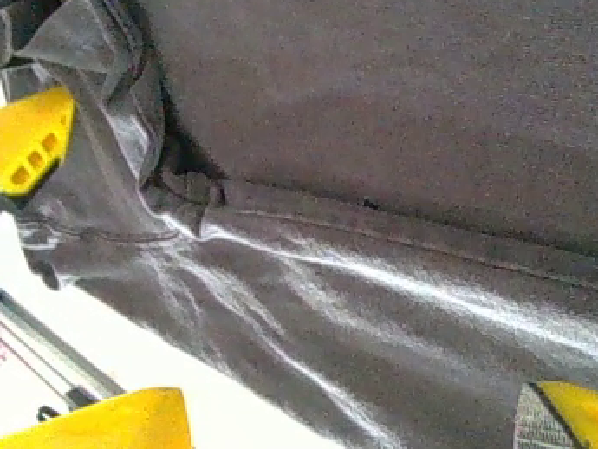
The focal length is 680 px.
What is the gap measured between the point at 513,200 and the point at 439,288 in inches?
1.77

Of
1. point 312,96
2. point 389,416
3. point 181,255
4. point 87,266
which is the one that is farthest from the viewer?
point 87,266

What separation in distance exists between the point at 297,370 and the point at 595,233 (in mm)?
166

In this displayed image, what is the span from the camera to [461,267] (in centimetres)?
20.4

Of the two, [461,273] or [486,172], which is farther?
[461,273]

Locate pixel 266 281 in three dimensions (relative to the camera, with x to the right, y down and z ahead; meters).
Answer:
(-0.013, 0.024, 0.294)

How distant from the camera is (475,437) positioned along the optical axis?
0.23 meters

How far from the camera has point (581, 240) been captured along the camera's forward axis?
0.556 feet

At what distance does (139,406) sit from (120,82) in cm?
23.1

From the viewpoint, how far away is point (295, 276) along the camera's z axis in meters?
0.28

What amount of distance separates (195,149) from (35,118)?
0.11m

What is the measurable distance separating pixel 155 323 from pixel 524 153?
27.8cm

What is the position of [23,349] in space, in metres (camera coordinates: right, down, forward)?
(-0.263, 0.118, 0.680)

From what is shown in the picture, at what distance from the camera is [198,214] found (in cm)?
30.8

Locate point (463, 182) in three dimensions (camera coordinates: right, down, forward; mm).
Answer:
(47, -12, 192)

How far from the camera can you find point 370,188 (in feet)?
0.73

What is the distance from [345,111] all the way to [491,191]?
57 millimetres

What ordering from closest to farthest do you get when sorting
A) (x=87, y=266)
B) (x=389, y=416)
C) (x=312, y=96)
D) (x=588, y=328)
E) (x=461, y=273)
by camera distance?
(x=588, y=328) → (x=461, y=273) → (x=312, y=96) → (x=389, y=416) → (x=87, y=266)

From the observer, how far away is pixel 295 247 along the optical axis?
0.873ft

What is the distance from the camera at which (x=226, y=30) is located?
250mm

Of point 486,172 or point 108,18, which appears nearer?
point 486,172

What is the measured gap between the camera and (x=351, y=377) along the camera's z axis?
0.27 m

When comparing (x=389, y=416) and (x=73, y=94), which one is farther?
(x=73, y=94)
